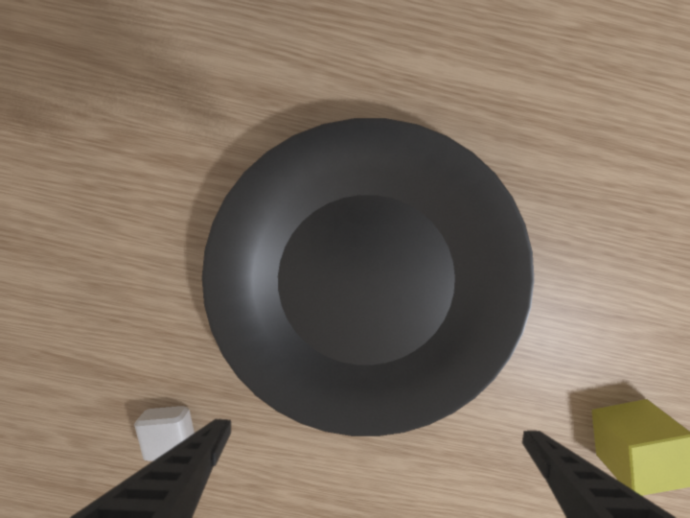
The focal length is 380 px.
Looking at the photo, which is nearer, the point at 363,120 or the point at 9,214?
the point at 363,120

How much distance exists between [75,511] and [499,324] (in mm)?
408

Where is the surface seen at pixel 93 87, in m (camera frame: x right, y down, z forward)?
(-0.175, -0.119, 0.264)

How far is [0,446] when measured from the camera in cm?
32.9

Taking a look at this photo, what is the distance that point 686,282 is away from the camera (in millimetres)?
290

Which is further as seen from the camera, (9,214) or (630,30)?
(9,214)

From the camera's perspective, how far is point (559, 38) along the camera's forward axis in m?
0.254

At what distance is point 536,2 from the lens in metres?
0.249

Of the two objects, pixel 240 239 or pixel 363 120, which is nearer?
pixel 363 120

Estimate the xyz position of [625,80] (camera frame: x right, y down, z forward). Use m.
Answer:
(0.192, -0.123, 0.259)

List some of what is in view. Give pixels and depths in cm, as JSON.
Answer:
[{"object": "charger", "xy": [162, 430], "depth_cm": 30.0}, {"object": "plate", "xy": [368, 276], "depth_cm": 28.8}, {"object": "cube", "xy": [642, 446], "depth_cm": 27.1}]

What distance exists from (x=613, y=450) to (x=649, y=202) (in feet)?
0.626

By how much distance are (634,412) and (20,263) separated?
496 mm

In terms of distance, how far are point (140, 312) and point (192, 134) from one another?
14.5cm

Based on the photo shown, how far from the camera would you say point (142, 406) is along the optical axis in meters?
0.319

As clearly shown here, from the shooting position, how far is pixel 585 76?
10.19 inches

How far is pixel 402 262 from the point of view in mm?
285

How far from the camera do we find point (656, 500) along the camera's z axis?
0.335 m
